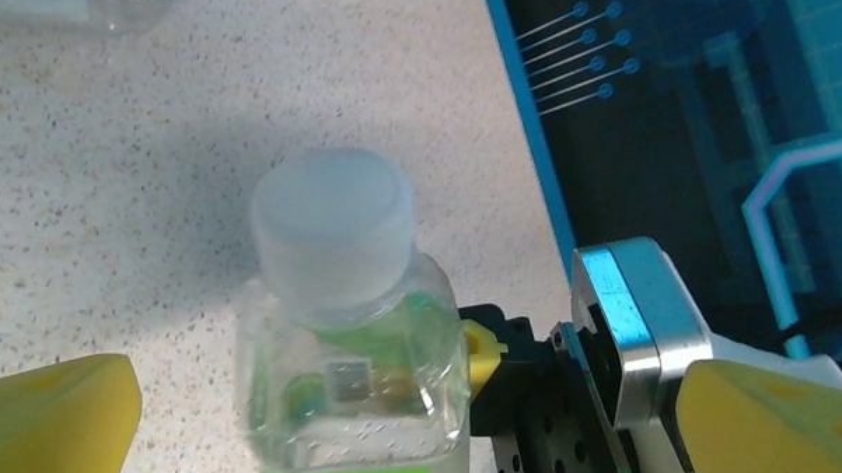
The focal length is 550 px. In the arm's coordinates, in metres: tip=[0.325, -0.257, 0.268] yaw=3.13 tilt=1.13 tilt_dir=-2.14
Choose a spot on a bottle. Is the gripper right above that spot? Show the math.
Bottle: pixel (353, 396)
Going straight down, the gripper lands at: (249, 392)
Gap right in the picture ≈ 0.017 m
Gap up in the picture ≈ -0.001 m
Picture right, in the arm's axes = (cos(yaw), sin(yaw)) = (cos(3.13), sin(3.13)) = (-1.000, 0.012)
Picture up, in the arm's axes = (-sin(yaw), cos(yaw)) = (-0.012, -1.000)
Move = gap right × picture right + gap up × picture up = 0.017 × (-1.000, 0.012) + (-0.001) × (-0.012, -1.000) = (-0.017, 0.001) m
New position = tip + move = (0.325, -0.257) + (-0.017, 0.001) = (0.308, -0.256) m
Length of the move = √((-0.017)² + 0.001²) = 0.017 m
Lined up (within 0.02 m)? 0.017 < 0.02, so yes
